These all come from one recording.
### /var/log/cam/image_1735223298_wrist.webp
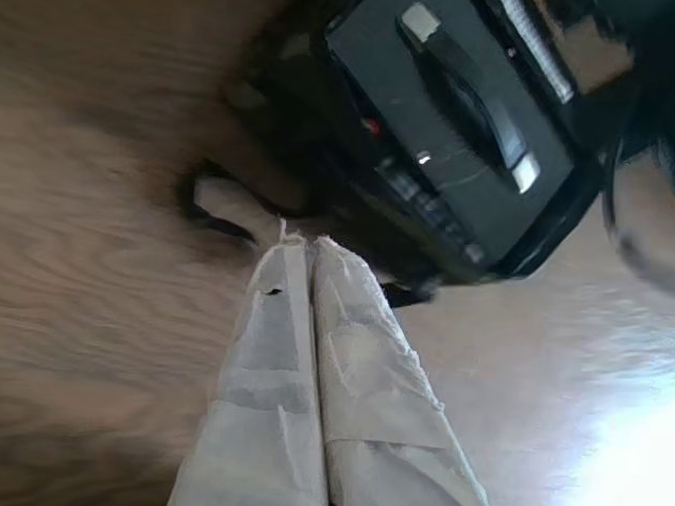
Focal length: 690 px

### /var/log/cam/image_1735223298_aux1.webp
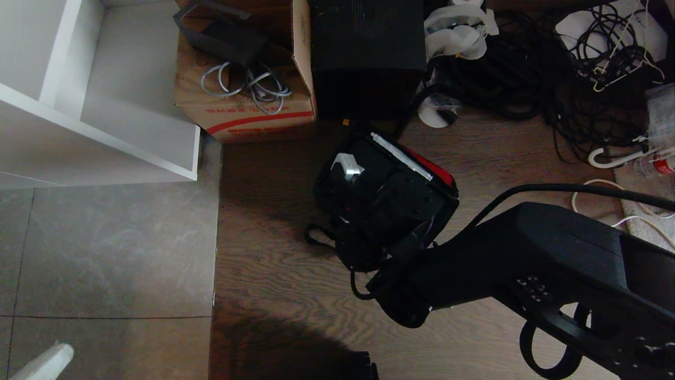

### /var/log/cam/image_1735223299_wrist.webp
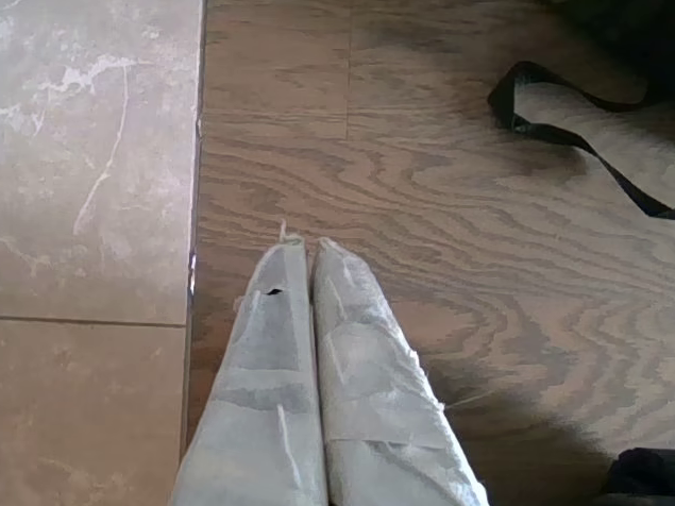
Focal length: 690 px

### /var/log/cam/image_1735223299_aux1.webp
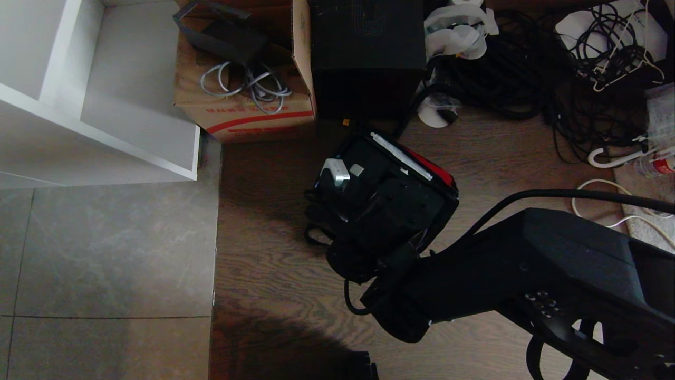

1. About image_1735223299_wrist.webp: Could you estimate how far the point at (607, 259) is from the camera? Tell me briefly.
0.649 meters, roughly.
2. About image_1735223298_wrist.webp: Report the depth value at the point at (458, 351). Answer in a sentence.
Its depth is about 0.815 meters.
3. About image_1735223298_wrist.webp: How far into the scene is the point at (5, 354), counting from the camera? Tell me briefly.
Maybe 0.547 meters.
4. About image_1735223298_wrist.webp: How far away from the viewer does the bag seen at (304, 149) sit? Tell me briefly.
0.629 meters or so.
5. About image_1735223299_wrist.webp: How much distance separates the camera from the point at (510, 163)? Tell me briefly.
Estimated at 0.644 meters.
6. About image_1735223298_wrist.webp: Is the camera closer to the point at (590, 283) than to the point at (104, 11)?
no
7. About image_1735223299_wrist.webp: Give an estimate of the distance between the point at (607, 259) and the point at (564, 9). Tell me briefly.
Estimated: 0.225 meters.
